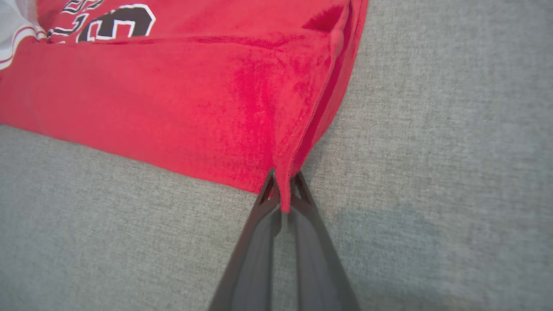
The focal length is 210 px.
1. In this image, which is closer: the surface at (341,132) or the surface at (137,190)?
The surface at (341,132).
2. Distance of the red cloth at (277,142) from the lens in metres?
Roughly 0.097 metres from the viewpoint.
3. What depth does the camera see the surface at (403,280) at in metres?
Close to 0.080 metres.
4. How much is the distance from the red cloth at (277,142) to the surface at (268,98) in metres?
Somewhere around 0.023 metres.
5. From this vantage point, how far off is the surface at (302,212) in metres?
About 0.074 metres.
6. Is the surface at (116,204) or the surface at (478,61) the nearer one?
The surface at (478,61), it seems.
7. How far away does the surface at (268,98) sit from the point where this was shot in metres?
0.104 metres from the camera.
